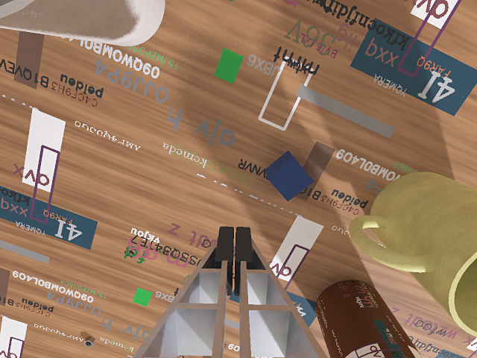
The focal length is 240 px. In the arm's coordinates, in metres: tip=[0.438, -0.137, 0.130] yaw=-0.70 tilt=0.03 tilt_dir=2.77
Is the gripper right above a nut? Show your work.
Nut: pixel (89, 341)
Where the gripper would land: (239, 180)
Error right in the picture ≈ -0.162 m
Error up in the picture ≈ -0.196 m
Picture right, in the arm's axes = (cos(yaw), sin(yaw)) = (cos(-0.70), sin(-0.70)) = (0.765, -0.644)
Picture up, in the arm's axes = (-sin(yaw), cos(yaw)) = (0.644, 0.765)
Move = error right × picture right + error up × picture up = -0.162 × (0.765, -0.644) + (-0.196) × (0.644, 0.765) = (-0.250, -0.046) m
Goal = tip + move = (0.438, -0.137) + (-0.250, -0.046) = (0.188, -0.183) m
Distance to move = √((-0.250)² + (-0.046)²) = 0.254 m
Lined up (within 0.02 m)? 0.254 ≥ 0.02, so no
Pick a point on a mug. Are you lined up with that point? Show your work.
Mug: pixel (431, 233)
Where the gripper would land: (239, 180)
Error right in the picture ≈ 0.123 m
Error up in the picture ≈ -0.008 m
Picture right, in the arm's axes = (cos(yaw), sin(yaw)) = (cos(-0.70), sin(-0.70)) = (0.765, -0.644)
Picture up, in the arm's axes = (-sin(yaw), cos(yaw)) = (0.644, 0.765)
Move = error right × picture right + error up × picture up = 0.123 × (0.765, -0.644) + (-0.008) × (0.644, 0.765) = (0.089, -0.085) m
Goal = tip + move = (0.438, -0.137) + (0.089, -0.085) = (0.527, -0.222) m
Distance to move = √(0.089² + (-0.085)²) = 0.123 m
Lined up (within 0.02 m)? 0.123 ≥ 0.02, so no
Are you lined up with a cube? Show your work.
Cube: pixel (288, 176)
Where the gripper would land: (239, 180)
Error right in the picture ≈ 0.037 m
Error up in the picture ≈ 0.013 m
Picture right, in the arm's axes = (cos(yaw), sin(yaw)) = (cos(-0.70), sin(-0.70)) = (0.765, -0.644)
Picture up, in the arm's axes = (-sin(yaw), cos(yaw)) = (0.644, 0.765)
Move = error right × picture right + error up × picture up = 0.037 × (0.765, -0.644) + 0.013 × (0.644, 0.765) = (0.037, -0.014) m
Goal = tip + move = (0.438, -0.137) + (0.037, -0.014) = (0.475, -0.151) m
Distance to move = √(0.037² + (-0.014)²) = 0.040 m
Lined up (within 0.02 m)? 0.040 ≥ 0.02, so no
